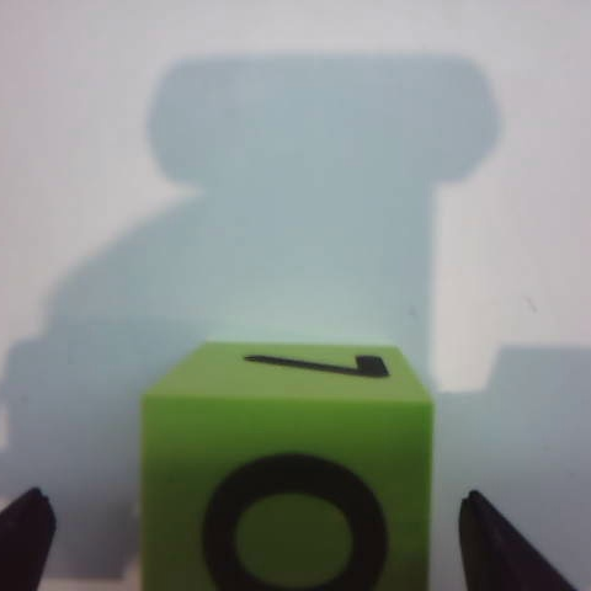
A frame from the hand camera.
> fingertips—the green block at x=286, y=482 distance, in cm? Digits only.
0.7
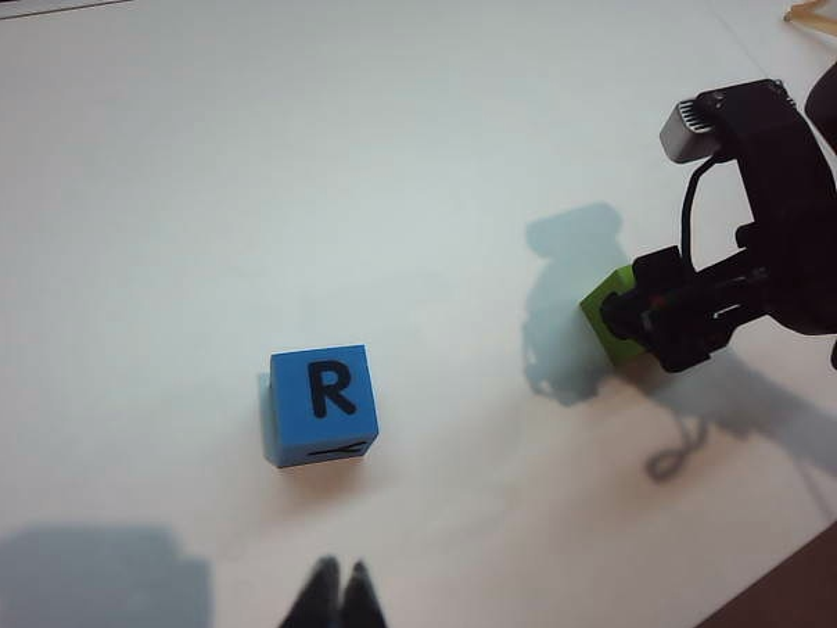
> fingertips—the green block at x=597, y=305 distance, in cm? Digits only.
36.6
